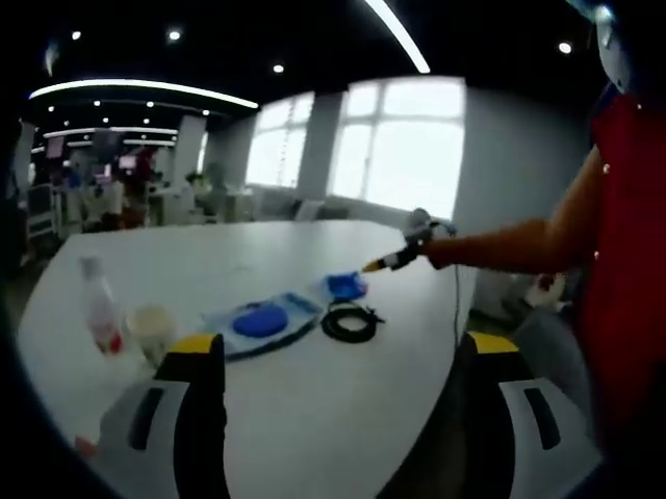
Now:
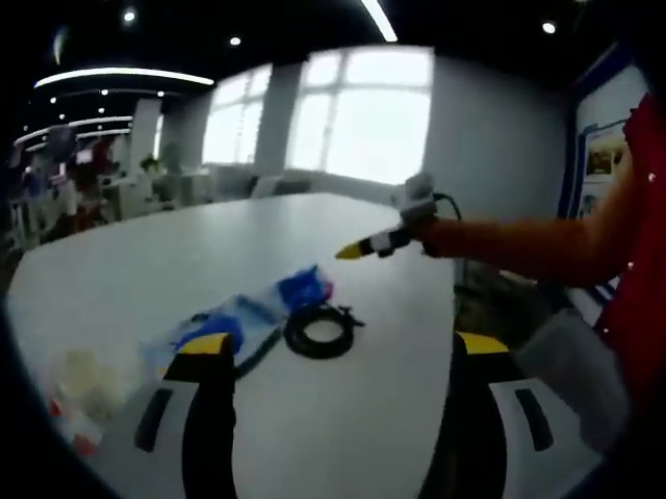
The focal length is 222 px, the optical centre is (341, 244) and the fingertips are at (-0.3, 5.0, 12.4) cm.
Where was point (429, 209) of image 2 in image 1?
[426, 233]
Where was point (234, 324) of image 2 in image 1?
[281, 312]
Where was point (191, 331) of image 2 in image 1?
[242, 315]
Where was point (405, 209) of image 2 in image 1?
[408, 234]
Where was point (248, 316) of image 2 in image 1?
[292, 307]
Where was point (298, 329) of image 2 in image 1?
[331, 319]
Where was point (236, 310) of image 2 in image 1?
[283, 302]
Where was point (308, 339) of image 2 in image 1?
[339, 327]
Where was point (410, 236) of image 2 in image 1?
[416, 255]
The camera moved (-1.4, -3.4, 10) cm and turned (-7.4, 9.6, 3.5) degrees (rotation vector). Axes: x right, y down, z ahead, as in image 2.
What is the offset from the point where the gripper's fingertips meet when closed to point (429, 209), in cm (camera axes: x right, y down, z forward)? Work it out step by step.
Same point in image 1: (426, 233)
Lens distortion: too large to triangulate
Estimated depth ≈ 31.7 cm
Right of the camera ≈ 13.4 cm
Down from the camera ≈ -5.3 cm
From the fingertips = (right, down, depth) - fingertips = (13.4, -5.3, 31.7) - (-0.3, 5.0, 12.4) = (13.7, -10.3, 19.3) cm
Between the fingers? no
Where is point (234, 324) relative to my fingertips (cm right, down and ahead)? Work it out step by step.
Same point in image 1: (281, 312)
Lens distortion: too large to triangulate
Estimated depth ≈ 28.8 cm
Right of the camera ≈ -16.0 cm
Down from the camera ≈ 12.1 cm
From the fingertips = (right, down, depth) - fingertips = (-16.0, 12.1, 28.8) - (-0.3, 5.0, 12.4) = (-15.7, 7.1, 16.4) cm
Between the fingers? no
